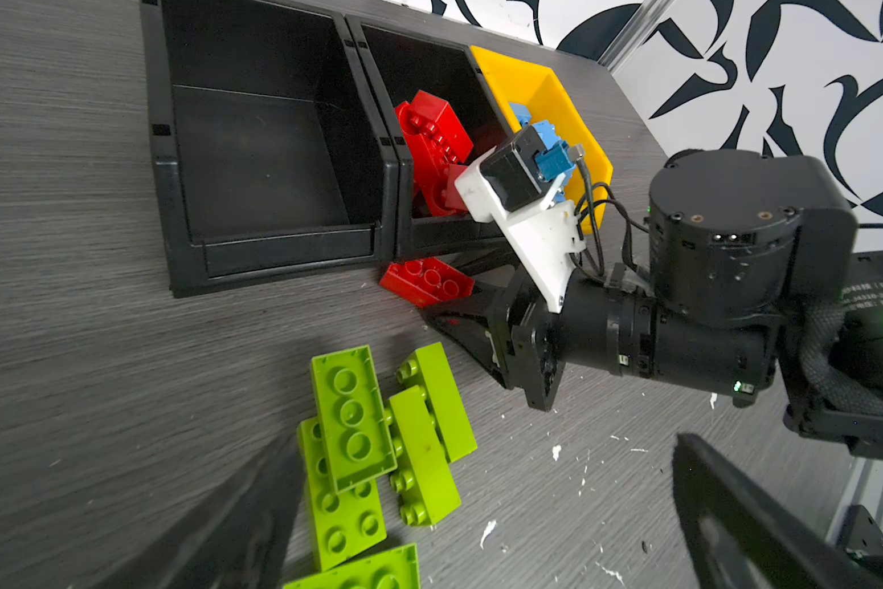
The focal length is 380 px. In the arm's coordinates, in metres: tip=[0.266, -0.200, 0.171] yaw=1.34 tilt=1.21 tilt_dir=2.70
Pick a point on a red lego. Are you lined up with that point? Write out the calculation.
Red lego: at (428, 280)
Where the gripper would land, going straight down: (342, 522)
Gap right in the picture ≈ 0.033 m
Gap up in the picture ≈ 0.143 m
Picture right, in the arm's axes = (cos(yaw), sin(yaw)) = (cos(1.34), sin(1.34)) = (0.229, 0.973)
Picture up, in the arm's axes = (-sin(yaw), cos(yaw)) = (-0.973, 0.229)
Move = gap right × picture right + gap up × picture up = 0.033 × (0.229, 0.973) + 0.143 × (-0.973, 0.229) = (-0.132, 0.065) m
Target = tip + move = (0.266, -0.200) + (-0.132, 0.065) = (0.134, -0.135) m
Length of the move = √((-0.132)² + 0.065²) = 0.147 m
Lined up (within 0.02 m)? 0.147 ≥ 0.02, so no
